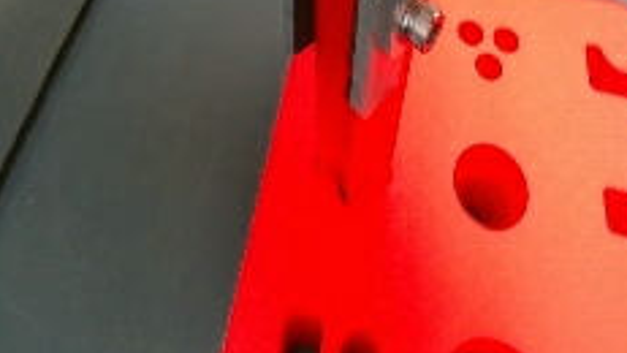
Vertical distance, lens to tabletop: 9.0 inches
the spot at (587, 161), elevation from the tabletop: 1.9 inches
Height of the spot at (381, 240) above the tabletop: 1.9 inches
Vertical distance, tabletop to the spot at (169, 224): 0.0 inches
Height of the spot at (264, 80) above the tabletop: 0.0 inches
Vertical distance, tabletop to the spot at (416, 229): 1.9 inches
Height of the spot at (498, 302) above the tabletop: 1.9 inches
